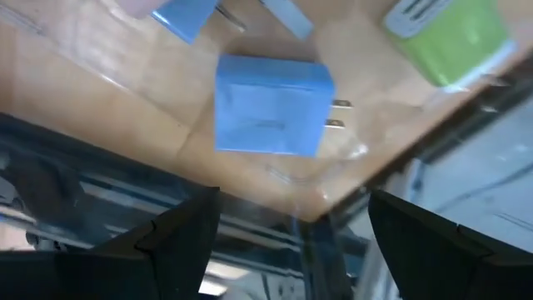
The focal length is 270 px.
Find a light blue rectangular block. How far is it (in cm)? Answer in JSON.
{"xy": [275, 92], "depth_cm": 12.2}
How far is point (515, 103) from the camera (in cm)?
17.3
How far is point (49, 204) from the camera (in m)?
0.150
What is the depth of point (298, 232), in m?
0.250
